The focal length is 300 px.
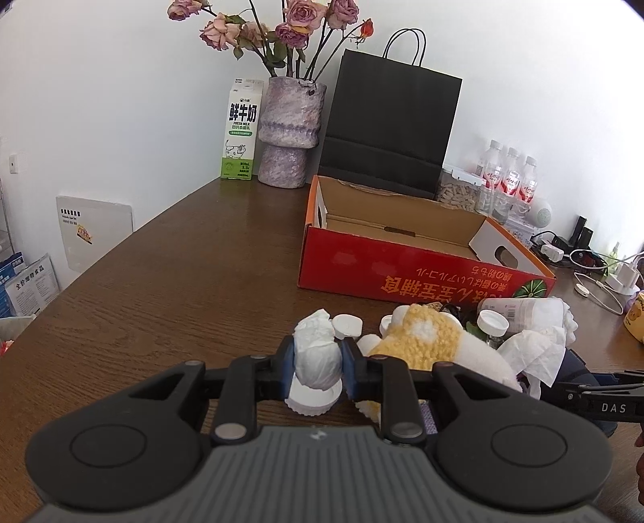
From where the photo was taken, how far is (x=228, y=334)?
9.60 inches

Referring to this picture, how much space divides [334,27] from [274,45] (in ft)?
0.460

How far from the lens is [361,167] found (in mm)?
602

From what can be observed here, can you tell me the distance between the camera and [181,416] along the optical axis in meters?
0.065

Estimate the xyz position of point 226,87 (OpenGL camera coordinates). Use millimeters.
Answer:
(-237, 462, -632)

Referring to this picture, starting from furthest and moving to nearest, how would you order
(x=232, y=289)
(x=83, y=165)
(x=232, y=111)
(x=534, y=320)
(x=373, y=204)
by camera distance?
(x=83, y=165), (x=232, y=111), (x=373, y=204), (x=232, y=289), (x=534, y=320)

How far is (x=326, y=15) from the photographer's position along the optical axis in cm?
40.0

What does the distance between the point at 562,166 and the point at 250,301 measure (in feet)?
2.983

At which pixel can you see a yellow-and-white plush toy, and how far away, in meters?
(427, 342), 0.192 meters

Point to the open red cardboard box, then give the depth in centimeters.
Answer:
[403,274], 30.2 centimeters

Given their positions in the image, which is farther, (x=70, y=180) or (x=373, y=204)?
(x=70, y=180)

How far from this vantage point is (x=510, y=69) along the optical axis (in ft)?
1.730

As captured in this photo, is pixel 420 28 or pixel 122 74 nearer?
pixel 420 28

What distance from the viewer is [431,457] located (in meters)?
0.052

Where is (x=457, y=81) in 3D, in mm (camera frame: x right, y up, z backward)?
(281, 385, -480)

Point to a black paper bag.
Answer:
(391, 125)

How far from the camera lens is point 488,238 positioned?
0.477m

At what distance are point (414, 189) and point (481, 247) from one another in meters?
0.200

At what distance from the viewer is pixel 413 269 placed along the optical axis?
0.981 feet

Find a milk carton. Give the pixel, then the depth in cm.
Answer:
(242, 129), 59.4 cm

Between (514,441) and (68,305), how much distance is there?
33.8cm

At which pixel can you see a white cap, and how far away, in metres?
[312, 398], 0.184 metres

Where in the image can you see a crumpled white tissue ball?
(316,354)
